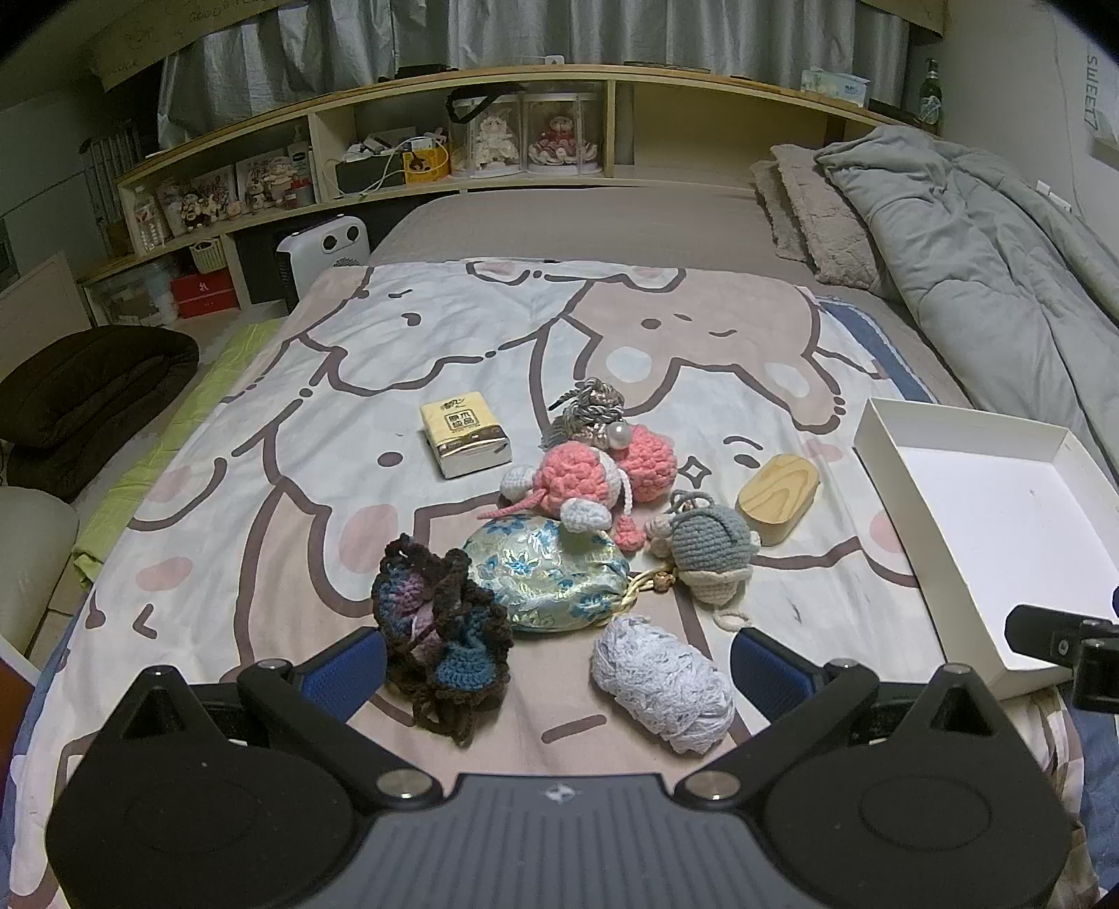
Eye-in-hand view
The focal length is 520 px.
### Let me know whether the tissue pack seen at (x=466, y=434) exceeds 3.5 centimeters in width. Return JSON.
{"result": true}

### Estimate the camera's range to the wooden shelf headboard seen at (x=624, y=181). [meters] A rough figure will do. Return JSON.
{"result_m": 1.03}

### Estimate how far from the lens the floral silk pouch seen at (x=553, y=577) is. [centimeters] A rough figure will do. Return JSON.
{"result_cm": 29}

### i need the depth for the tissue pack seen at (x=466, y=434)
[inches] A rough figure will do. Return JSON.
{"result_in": 15}

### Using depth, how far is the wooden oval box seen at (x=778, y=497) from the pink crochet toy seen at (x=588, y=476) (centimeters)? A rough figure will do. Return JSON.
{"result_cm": 15}

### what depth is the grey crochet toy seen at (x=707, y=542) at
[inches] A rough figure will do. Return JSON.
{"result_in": 12}

